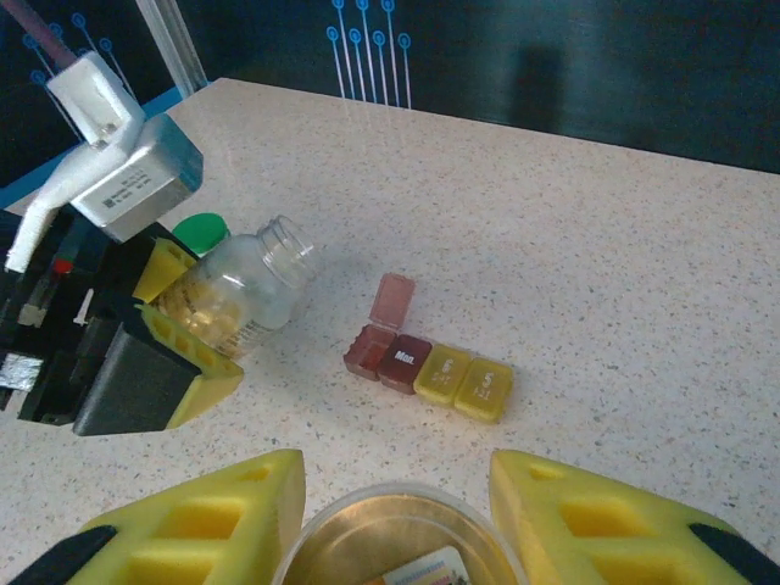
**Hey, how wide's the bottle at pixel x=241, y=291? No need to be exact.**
2 inches.

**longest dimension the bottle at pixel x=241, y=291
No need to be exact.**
3 inches.

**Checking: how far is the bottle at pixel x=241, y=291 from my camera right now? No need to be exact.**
9 inches.

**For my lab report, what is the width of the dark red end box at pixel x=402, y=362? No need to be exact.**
1 inch.

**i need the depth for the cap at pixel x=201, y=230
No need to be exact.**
13 inches.

